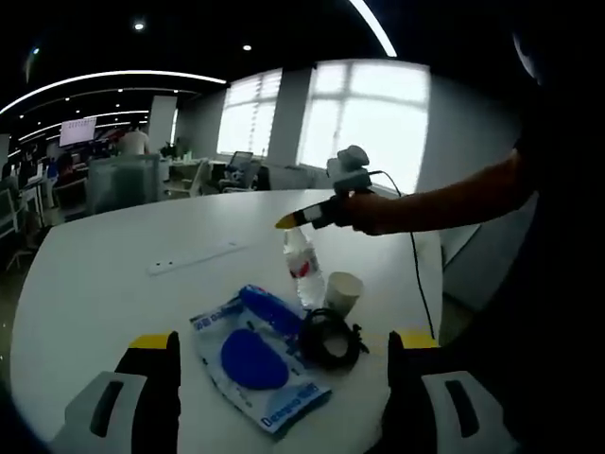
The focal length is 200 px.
The camera is separated from the spot at pixel [281, 350] by 27 centimeters.
The picture puts the spot at pixel [328, 124] at a depth of 237 centimeters.
The spot at pixel [130, 288] is at a depth of 31 centimeters.
In the real scene, the spot at pixel [425, 120] and the spot at pixel [130, 288] are separated by 252 centimeters, point to point.
The camera's distance to the spot at pixel [207, 287] comes out to 37 centimeters.
The Euclidean distance from the spot at pixel [364, 141] to the spot at pixel [207, 287] measures 237 centimeters.
